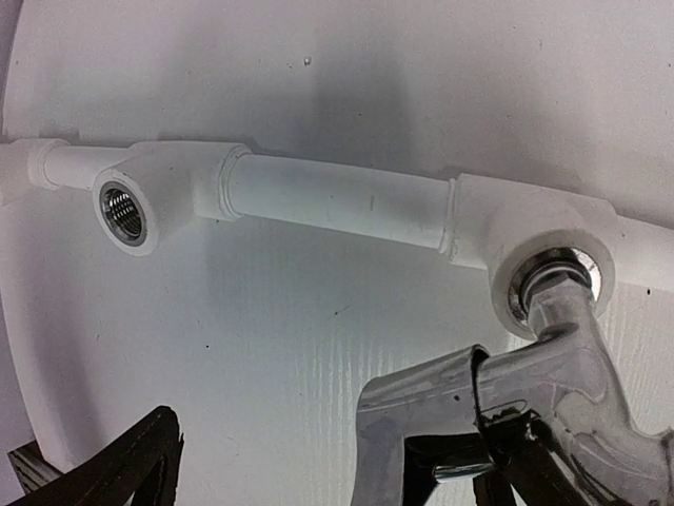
Want the faucet at (558, 359) closer to the image centre? Push it from which side, right or left? Answer: right
If a pan meant to centre the faucet at (558, 359) went the wrong way, which edge of the view would the faucet at (558, 359) drift toward, left or right? Answer: right
If the camera's near clipping plane were pushed steadily outward, which of the faucet at (558, 359) or the empty socket at (121, 211) would get clipped first? Answer: the faucet
Towing the empty socket at (121, 211) and the faucet at (558, 359) away from the lens together, is the faucet at (558, 359) the trailing one? Answer: yes
